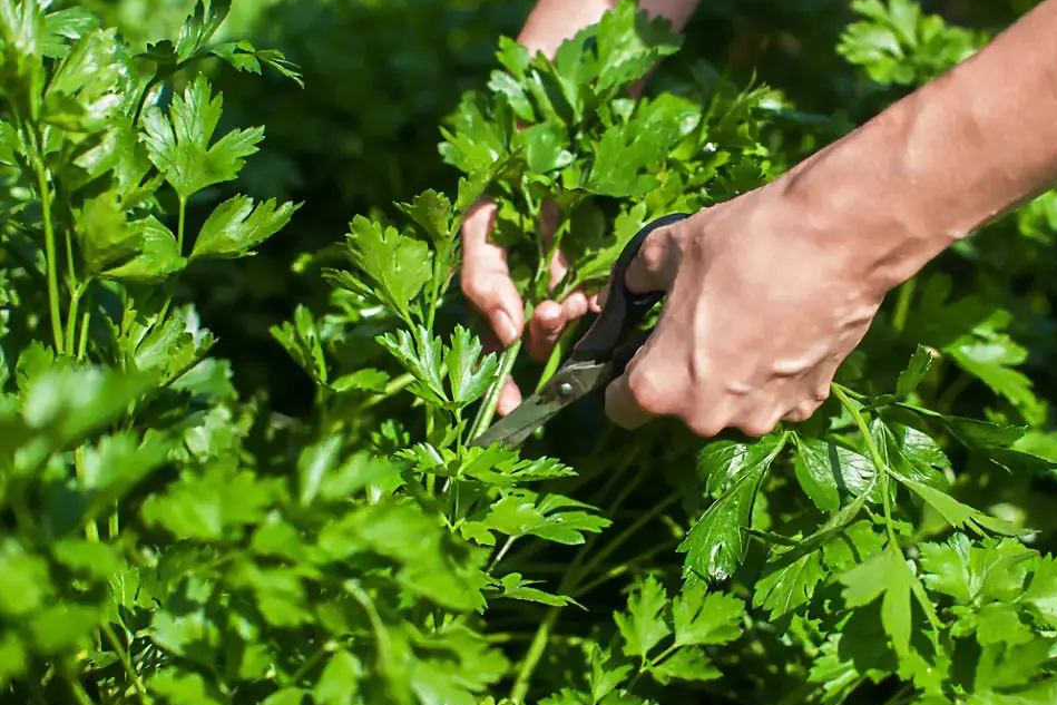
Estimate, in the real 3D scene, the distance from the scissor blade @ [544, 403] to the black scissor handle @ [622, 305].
~4.7 centimetres
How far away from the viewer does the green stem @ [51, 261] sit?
~59.0 centimetres
